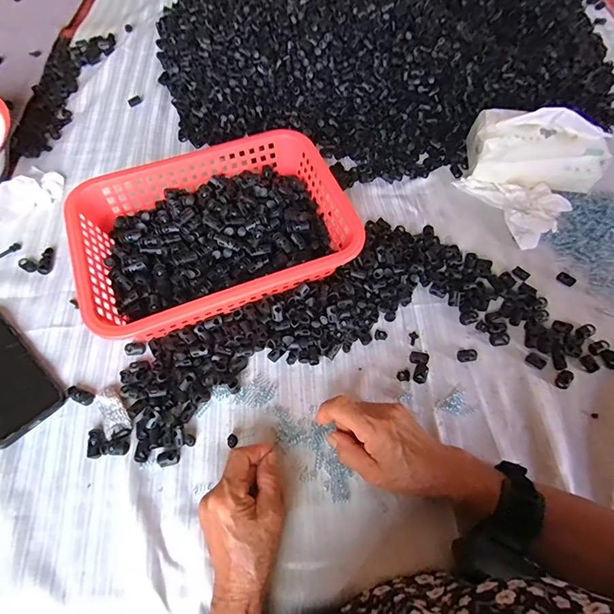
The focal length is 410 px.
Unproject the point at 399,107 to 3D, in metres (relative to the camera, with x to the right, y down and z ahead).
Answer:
(0.135, -0.292, 0.599)

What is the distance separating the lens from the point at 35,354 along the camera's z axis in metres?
0.45

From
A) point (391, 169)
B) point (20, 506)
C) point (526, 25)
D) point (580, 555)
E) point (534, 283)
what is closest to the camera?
point (580, 555)

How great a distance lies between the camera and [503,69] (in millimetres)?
601

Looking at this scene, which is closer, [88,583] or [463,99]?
[88,583]

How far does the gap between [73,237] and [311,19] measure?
469 millimetres

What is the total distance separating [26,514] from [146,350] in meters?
0.18

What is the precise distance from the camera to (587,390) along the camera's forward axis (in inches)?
17.58

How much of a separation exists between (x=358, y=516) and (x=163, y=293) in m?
0.30

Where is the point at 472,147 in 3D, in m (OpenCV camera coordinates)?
(0.231, -0.223, 0.570)

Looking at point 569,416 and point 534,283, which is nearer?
point 569,416

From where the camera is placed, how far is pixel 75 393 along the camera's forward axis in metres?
0.43

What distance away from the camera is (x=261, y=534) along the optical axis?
0.33 m

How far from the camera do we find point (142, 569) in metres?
0.35

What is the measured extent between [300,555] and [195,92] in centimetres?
63.3

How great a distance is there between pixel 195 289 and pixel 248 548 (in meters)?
0.26

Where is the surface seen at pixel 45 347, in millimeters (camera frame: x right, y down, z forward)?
(-292, 45, 455)

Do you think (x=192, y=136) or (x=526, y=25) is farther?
(x=526, y=25)

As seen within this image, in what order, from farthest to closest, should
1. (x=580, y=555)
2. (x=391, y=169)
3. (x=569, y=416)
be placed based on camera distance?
(x=391, y=169) → (x=569, y=416) → (x=580, y=555)

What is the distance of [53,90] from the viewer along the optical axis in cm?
65.2

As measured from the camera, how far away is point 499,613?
0.24 meters

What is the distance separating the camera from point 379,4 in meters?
0.60

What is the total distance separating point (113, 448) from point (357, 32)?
63.4cm
